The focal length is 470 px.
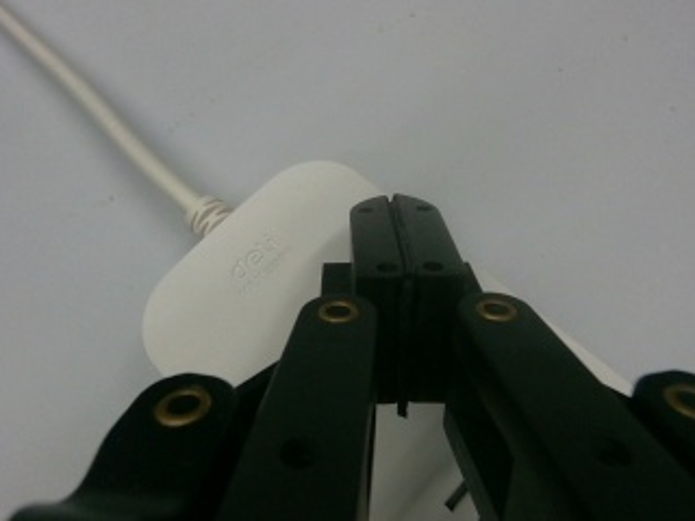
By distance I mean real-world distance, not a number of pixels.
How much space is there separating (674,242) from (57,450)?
191 mm

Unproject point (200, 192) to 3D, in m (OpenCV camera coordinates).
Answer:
(-0.051, -0.024, 0.167)

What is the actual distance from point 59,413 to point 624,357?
0.537 ft

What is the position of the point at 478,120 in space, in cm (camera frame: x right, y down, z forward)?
(4.6, -4.9, 16.3)

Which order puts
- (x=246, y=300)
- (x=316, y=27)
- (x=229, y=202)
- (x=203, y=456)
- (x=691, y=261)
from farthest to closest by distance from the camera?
(x=316, y=27), (x=229, y=202), (x=691, y=261), (x=246, y=300), (x=203, y=456)

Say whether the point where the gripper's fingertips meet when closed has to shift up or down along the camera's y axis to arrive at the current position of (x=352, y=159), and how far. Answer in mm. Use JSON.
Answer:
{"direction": "up", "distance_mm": 30}

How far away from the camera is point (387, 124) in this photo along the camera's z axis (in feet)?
0.55

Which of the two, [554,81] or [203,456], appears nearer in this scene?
[203,456]

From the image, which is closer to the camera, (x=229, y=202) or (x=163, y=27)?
(x=229, y=202)

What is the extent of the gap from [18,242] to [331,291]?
13.5 cm

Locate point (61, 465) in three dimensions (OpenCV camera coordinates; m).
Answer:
(-0.081, 0.059, 0.135)

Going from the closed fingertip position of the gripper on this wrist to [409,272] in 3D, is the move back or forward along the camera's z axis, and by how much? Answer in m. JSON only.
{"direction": "back", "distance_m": 0.020}

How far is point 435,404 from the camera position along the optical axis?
8.9cm

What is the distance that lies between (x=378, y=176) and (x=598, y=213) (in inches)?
2.77

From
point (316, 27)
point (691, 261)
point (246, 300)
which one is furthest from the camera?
point (316, 27)

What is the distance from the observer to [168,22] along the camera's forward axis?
0.664ft

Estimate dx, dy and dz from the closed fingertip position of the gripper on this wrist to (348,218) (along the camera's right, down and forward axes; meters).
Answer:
(-0.007, -0.006, 0.011)

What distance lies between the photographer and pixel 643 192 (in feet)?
0.48

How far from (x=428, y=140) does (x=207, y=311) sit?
9.6 centimetres

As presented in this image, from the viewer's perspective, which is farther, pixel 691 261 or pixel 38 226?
pixel 38 226

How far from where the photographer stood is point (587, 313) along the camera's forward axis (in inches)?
5.25

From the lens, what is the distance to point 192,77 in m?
0.19

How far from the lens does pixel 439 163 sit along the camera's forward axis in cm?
15.8

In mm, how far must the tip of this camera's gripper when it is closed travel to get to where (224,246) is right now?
40

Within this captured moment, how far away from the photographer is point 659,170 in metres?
0.15

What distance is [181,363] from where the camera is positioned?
109 mm

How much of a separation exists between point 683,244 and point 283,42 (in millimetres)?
159
